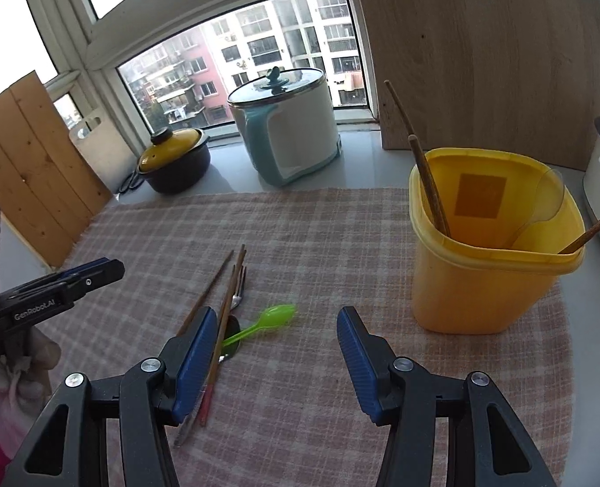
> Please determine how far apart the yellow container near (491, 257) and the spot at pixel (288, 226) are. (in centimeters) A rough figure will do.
28 cm.
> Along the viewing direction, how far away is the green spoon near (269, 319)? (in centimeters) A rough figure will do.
27 cm.
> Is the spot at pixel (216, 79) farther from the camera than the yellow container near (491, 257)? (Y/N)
Y.
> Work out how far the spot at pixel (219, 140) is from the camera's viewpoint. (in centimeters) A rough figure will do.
64 cm.
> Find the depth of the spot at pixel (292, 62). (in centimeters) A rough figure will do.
50 cm.
